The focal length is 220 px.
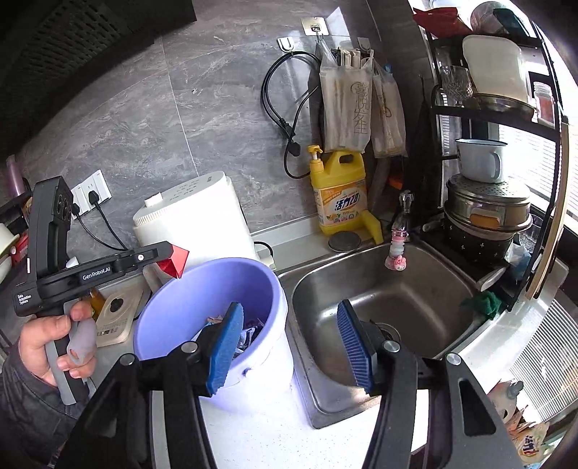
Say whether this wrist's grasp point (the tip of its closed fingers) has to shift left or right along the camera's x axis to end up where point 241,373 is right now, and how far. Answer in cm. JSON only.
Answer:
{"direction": "left", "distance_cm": 4.1}

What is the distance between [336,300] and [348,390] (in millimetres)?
311

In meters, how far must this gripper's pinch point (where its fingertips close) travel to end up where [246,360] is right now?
0.078

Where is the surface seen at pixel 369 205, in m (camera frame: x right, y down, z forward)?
(0.230, -0.119, 0.594)

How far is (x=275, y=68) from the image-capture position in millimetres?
405

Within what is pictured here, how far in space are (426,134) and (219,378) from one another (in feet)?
2.002

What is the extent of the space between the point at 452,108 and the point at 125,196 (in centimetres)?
80.3

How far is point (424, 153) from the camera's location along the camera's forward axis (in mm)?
448

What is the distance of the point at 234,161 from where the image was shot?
50.6 centimetres

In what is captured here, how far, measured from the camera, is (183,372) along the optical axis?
0.200 feet

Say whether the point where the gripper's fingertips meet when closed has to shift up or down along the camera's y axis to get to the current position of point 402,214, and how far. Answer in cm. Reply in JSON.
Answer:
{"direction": "up", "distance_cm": 10.6}

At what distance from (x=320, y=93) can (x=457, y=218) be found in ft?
1.432

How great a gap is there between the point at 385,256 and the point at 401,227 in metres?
0.157

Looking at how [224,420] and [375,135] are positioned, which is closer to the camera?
[224,420]

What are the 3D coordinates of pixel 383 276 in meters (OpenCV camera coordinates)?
(0.256, 0.078, 0.561)

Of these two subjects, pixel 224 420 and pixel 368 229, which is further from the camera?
pixel 368 229

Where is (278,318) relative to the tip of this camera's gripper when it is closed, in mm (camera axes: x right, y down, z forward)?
(-11, 29, 71)

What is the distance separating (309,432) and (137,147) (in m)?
0.669

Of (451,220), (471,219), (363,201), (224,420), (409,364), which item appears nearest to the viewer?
(409,364)

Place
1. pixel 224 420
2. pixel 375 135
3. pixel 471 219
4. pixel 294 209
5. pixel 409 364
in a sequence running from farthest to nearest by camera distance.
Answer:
1. pixel 294 209
2. pixel 375 135
3. pixel 471 219
4. pixel 224 420
5. pixel 409 364

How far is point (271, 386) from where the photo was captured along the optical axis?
0.770ft

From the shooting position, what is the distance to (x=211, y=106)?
425mm

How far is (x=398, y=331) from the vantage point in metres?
0.475

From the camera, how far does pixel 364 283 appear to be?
56.7 cm

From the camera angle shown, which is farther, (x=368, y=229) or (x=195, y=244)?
(x=368, y=229)

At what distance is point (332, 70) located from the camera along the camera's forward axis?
0.388 metres

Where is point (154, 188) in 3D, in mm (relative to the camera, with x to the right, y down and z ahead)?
(-346, -151, 481)
